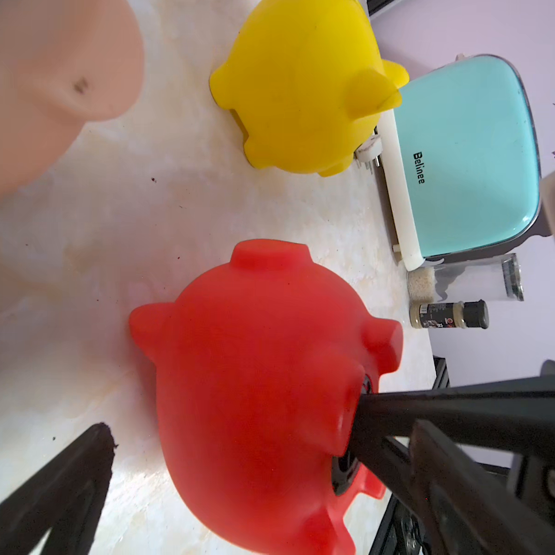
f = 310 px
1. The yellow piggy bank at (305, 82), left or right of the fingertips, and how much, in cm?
3 centimeters right
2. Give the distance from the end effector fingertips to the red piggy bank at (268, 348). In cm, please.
3 centimeters
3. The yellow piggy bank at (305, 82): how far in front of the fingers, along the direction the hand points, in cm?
15 centimeters
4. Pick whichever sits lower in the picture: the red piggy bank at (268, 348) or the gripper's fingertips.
the gripper's fingertips
